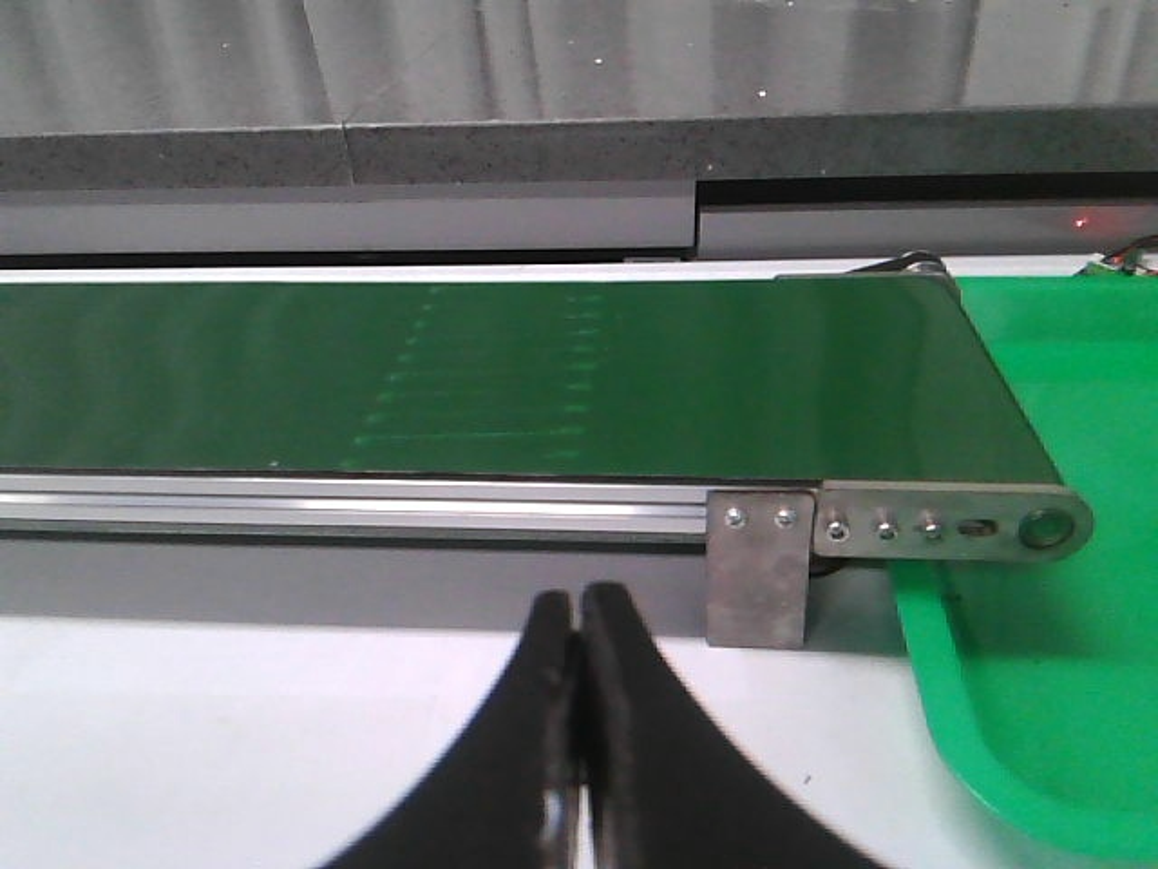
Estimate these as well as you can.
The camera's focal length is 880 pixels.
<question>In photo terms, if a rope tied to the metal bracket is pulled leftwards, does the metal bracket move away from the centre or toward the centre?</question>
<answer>Toward the centre.</answer>
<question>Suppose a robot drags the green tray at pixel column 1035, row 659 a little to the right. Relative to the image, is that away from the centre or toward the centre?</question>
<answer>Away from the centre.</answer>
